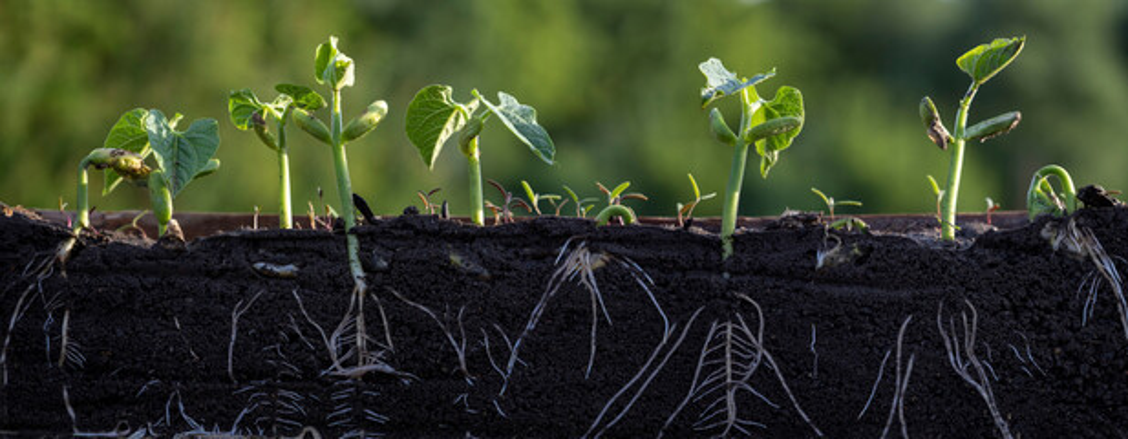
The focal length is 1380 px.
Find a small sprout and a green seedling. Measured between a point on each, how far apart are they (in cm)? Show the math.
Small sprout: at (962, 134), depth ~ 65.7 cm
Green seedling: at (337, 143), depth ~ 64.9 cm
Gap across the image ~ 29.7 cm
Depth gap = 65.7 - 64.9 = 0.8 cm
Total distance = sqrt(gap across the image**2 + depth gap**2) = sqrt(29.7**2 + 0.8**2) = 29.7 cm
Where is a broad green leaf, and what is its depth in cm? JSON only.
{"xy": [125, 141], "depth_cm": 71.1}
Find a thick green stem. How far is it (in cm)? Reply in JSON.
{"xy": [955, 171], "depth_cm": 66.5}
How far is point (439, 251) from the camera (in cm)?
64.4
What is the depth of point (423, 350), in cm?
64.7
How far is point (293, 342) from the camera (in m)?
0.654
